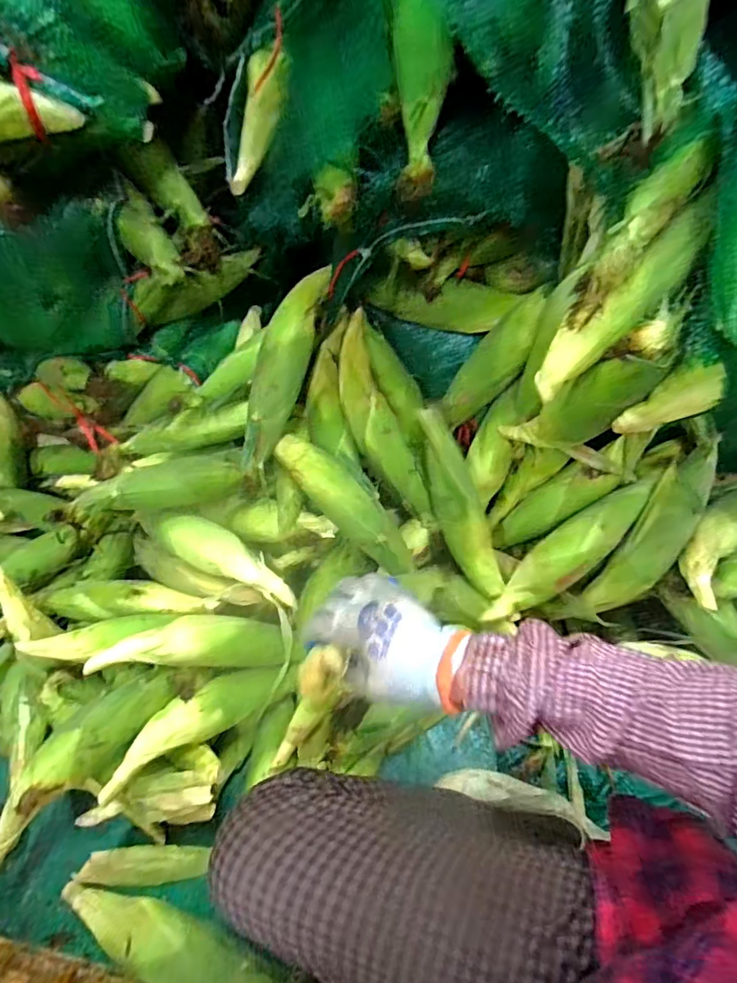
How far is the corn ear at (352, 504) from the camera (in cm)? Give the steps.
Edges: (283, 437), (410, 571)
Real size ≈ 27.0 cm
Size in pixels = sqrt((410 - 283)^2 + (571 - 437)^2) = 185 px
Focal length ≈ 490 px
Distance from the camera = focal length * real size / size in pixels = 490 * 27.0 / 185 = 71.5 cm
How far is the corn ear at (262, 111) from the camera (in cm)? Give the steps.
Edges: (264, 47), (243, 193)
Real size ≈ 18.8 cm
Size in pixels = sqrt((264 - 243)^2 + (193 - 47)^2) = 148 px
Distance from the camera = focal length * real size / size in pixels = 490 * 18.8 / 148 = 62.2 cm
